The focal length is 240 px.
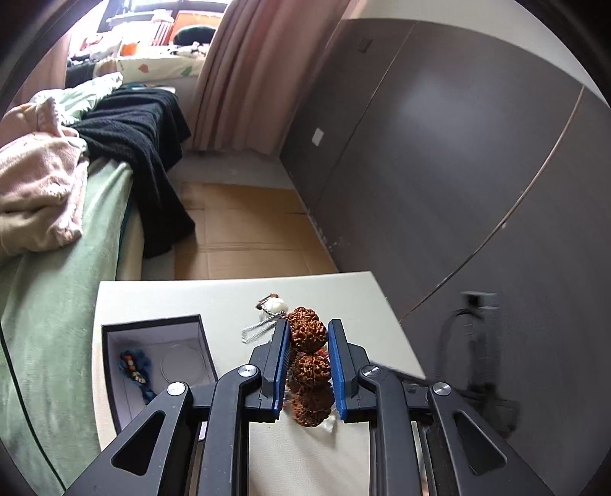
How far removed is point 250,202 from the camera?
1.150 meters

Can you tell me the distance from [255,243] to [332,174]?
496 millimetres

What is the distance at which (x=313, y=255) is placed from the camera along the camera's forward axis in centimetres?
106.1

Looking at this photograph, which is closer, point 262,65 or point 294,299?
point 294,299

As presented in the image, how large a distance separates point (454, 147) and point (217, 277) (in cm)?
89.6

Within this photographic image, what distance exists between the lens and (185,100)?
3.216ft

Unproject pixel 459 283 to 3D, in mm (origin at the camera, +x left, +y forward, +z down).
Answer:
(-429, 564, 51)

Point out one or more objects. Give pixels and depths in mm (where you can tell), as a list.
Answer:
- black knit [141, 152]: 419 mm
- small white charm [275, 305]: 299 mm
- white tabletop [237, 301]: 287 mm
- silver chain [259, 327]
- open black box [152, 359]: 194 mm
- green cover [50, 305]

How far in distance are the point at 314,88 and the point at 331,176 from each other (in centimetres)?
66.9

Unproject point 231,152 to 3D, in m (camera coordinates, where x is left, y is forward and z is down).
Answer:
(0.519, 1.423, -0.775)

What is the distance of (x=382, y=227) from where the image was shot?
823 millimetres

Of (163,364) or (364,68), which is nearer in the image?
(163,364)

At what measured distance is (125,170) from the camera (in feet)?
1.229

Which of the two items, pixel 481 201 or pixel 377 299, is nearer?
pixel 377 299

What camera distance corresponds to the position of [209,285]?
0.285 m

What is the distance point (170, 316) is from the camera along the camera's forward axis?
23.6cm

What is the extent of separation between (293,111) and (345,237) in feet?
3.148

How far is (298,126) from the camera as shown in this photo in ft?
4.357
